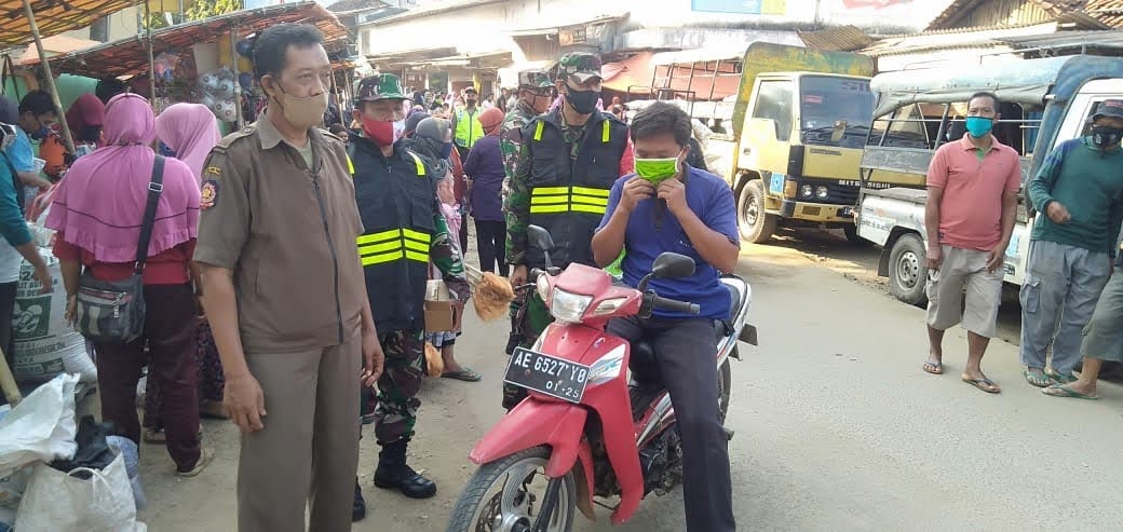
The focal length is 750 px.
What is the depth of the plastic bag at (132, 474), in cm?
315.4
